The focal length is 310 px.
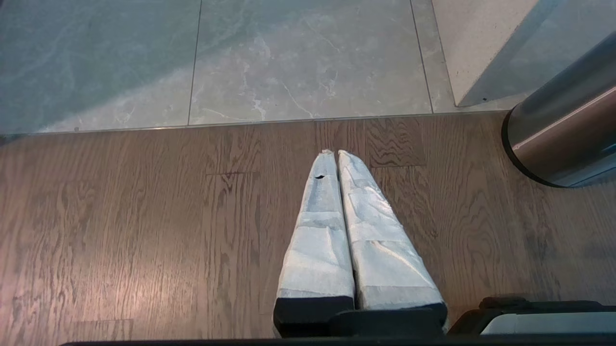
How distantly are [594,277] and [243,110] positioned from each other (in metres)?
0.873

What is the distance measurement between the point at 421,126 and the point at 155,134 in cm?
66.7

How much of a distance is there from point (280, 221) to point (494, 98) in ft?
2.068

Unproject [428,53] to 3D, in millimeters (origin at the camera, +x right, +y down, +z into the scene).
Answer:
(335, -345, 852)

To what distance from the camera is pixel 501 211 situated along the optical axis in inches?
27.66

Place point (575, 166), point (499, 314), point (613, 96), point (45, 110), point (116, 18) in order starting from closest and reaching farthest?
point (499, 314) → point (613, 96) → point (575, 166) → point (45, 110) → point (116, 18)

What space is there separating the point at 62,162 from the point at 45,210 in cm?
12.0

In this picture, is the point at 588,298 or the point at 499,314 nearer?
the point at 499,314

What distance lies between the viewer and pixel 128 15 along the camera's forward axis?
92.5 cm

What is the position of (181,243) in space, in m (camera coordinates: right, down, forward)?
(-0.278, 0.144, 0.697)

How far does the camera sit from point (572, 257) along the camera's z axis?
2.183ft

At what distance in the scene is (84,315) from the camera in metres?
0.658

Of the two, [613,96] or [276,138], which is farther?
[276,138]

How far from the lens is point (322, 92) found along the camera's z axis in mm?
819

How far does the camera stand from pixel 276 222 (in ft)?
2.323

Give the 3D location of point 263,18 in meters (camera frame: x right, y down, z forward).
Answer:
(-0.125, -0.467, 0.908)

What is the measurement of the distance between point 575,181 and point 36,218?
4.004 ft

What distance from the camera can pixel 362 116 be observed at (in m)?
0.792

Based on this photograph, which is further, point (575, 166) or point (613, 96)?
point (575, 166)

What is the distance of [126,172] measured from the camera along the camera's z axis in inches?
29.72

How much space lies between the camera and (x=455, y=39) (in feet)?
2.542

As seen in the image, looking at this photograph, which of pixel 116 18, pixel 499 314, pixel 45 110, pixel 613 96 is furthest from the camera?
pixel 116 18

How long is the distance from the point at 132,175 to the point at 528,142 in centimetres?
91.4
